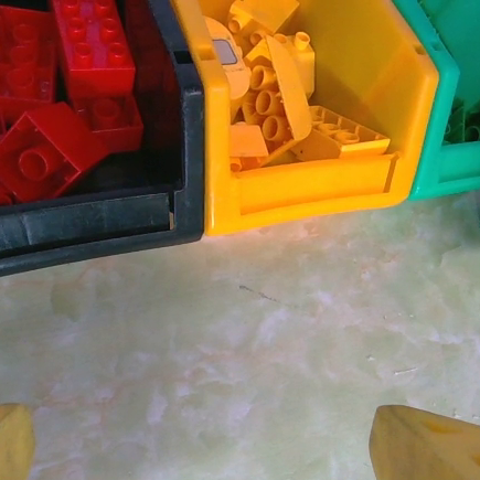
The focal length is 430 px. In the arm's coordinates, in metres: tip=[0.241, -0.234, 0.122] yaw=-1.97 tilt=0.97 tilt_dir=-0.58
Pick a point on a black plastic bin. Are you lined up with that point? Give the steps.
Black plastic bin: at (141, 201)
Spot straight below the gripper: (140, 433)
Offset right in the picture: about -0.011 m
Offset up in the picture: about 0.089 m
Picture right, in the arm's axes = (cos(yaw), sin(yaw)) = (cos(-1.97), sin(-1.97)) = (-0.389, -0.921)
Picture up, in the arm's axes = (-sin(yaw), cos(yaw)) = (0.921, -0.389)
Move = offset right * picture right + offset up * picture up = -0.011 * (-0.389, -0.921) + 0.089 * (0.921, -0.389) = (0.086, -0.024) m
Target = tip + move = (0.241, -0.234) + (0.086, -0.024) = (0.327, -0.258) m
Distance to move = sqrt(0.086^2 + (-0.024)^2) = 0.089 m
Lined up (within 0.02 m)? 0.089 >= 0.02, so no
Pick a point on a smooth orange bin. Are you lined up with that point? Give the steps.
Smooth orange bin: at (376, 77)
Spot straight below the gripper: (140, 433)
Offset right in the picture: about 0.107 m
Offset up in the picture: about 0.176 m
Picture right, in the arm's axes = (cos(yaw), sin(yaw)) = (cos(-1.97), sin(-1.97)) = (-0.389, -0.921)
Picture up, in the arm's axes = (-sin(yaw), cos(yaw)) = (0.921, -0.389)
Move = offset right * picture right + offset up * picture up = 0.107 * (-0.389, -0.921) + 0.176 * (0.921, -0.389) = (0.120, -0.167) m
Target = tip + move = (0.241, -0.234) + (0.120, -0.167) = (0.361, -0.401) m
Distance to move = sqrt(0.120^2 + (-0.167)^2) = 0.206 m
Lined up (within 0.02 m)? 0.206 >= 0.02, so no
